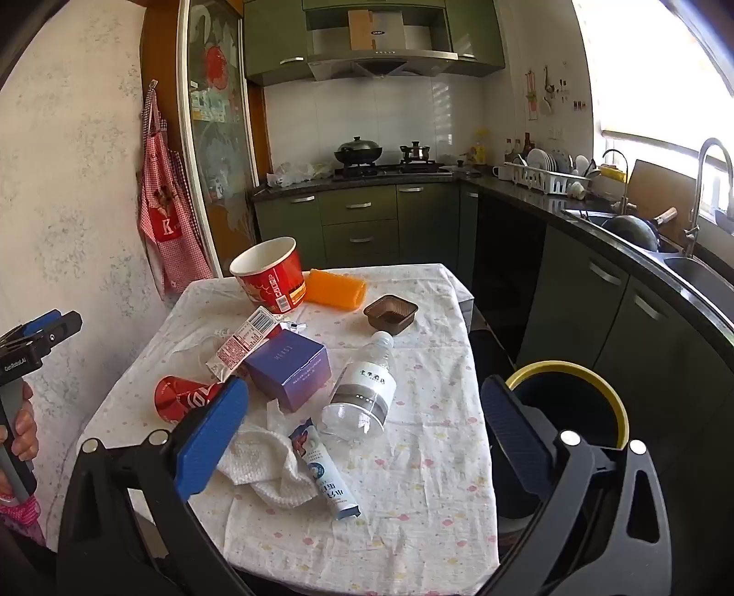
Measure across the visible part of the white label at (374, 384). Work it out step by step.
Actual size ≈ 6.1 cm
Edges: (346, 367), (393, 395)
Apparent size = √((393 - 346)² + (395 - 367)²) = 55 px
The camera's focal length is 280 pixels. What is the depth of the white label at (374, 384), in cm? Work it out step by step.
Depth = focal length · actual size / apparent size = 280 · 6.1 / 55 = 31.1 cm
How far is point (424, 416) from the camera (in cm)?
30.0
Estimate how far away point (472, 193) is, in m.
1.38
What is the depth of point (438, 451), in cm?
25.8
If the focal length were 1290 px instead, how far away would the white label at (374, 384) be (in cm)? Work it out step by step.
Depth = focal length · actual size / apparent size = 1290 · 6.1 / 55 = 143.1 cm
